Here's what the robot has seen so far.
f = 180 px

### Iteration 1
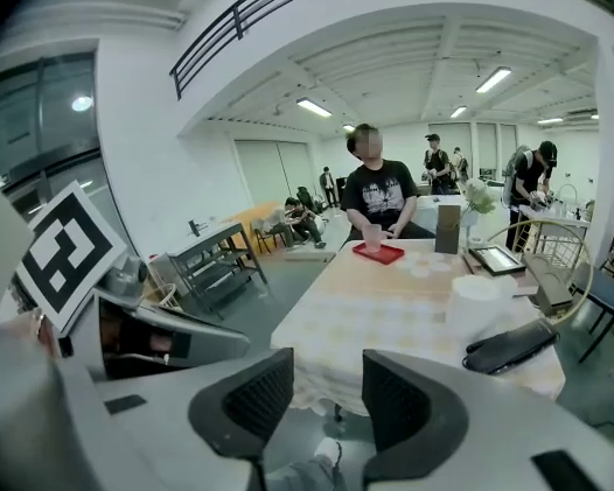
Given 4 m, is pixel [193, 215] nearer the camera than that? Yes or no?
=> Yes.
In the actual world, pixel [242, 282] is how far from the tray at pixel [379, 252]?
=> 1.97 m.
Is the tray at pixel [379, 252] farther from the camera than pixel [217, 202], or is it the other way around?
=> Pixel [217, 202].
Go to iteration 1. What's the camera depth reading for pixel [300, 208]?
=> 3.84 m.
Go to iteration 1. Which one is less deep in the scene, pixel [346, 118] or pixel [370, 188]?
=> Pixel [370, 188].

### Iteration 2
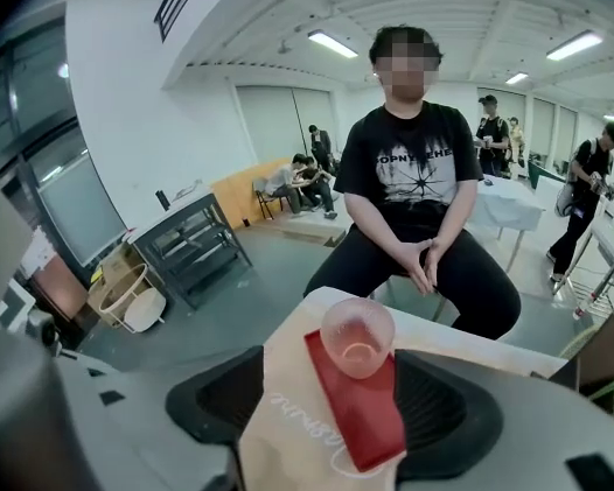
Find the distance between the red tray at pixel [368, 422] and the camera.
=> 0.14 m.
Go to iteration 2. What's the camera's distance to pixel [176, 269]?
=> 1.57 m.
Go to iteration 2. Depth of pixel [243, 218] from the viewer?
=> 2.86 m.
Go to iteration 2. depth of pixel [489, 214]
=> 0.97 m.
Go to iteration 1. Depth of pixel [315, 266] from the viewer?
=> 2.12 m.
